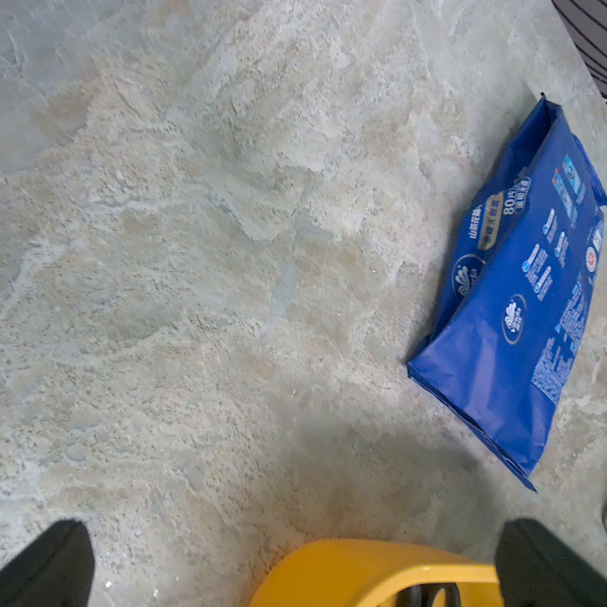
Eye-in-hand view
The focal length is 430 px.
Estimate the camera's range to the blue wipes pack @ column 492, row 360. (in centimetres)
I'd estimate 24.5 centimetres.

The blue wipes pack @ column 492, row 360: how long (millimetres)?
It's about 201 millimetres long.

